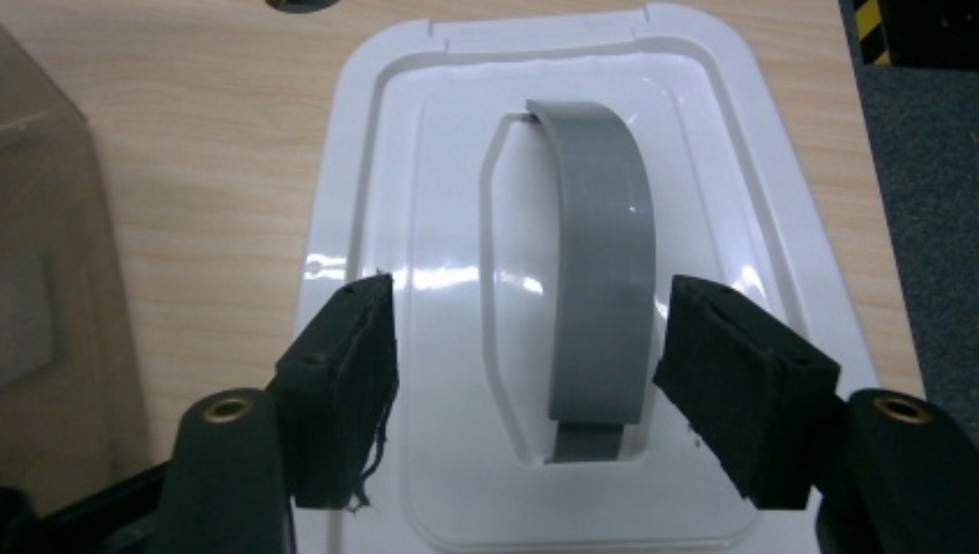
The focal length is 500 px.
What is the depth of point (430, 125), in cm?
19.6
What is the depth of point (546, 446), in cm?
14.2
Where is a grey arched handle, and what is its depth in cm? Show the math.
Pixel: (606, 266)
Opposite edges: (560, 281), (654, 274)
Size in the image = √((654 − 560)² + (281 − 274)²) = 94 px
Real size ≈ 2.4 cm
Distance = focal length × real size / size in the image = 500 × 2.4 / 94 = 12.8 cm
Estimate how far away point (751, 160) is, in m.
0.18
